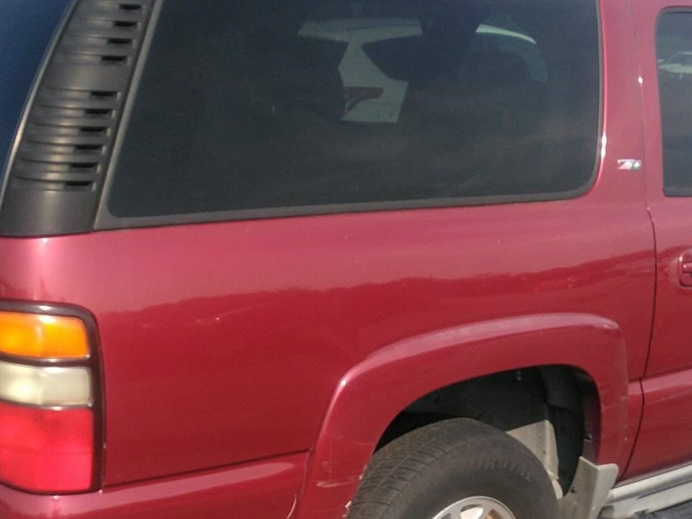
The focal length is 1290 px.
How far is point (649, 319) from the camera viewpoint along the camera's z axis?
3653 millimetres

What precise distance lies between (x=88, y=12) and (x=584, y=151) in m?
1.49

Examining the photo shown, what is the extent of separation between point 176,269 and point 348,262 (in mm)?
444

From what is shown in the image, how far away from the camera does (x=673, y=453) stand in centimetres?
394

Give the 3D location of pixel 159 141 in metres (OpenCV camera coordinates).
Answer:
(-0.38, -0.24, 2.67)

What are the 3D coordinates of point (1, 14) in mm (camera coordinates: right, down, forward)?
(-745, -526, 2824)

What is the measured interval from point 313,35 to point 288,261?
0.56 metres

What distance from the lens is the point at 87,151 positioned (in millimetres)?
2575

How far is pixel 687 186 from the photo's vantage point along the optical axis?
151 inches

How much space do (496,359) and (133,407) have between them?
3.35 feet

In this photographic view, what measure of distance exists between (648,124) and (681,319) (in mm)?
572

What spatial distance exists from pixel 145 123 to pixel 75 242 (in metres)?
0.30

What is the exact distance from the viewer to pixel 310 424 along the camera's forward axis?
2850 mm

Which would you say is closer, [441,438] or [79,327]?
[79,327]

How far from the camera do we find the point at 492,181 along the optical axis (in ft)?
10.8

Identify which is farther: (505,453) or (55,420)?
(505,453)

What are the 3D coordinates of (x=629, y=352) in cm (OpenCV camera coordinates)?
(80, 26, 362)

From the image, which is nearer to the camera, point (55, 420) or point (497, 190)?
point (55, 420)

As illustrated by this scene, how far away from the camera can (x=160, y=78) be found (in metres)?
2.70

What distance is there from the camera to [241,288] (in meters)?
2.69

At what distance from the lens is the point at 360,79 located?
3086 millimetres
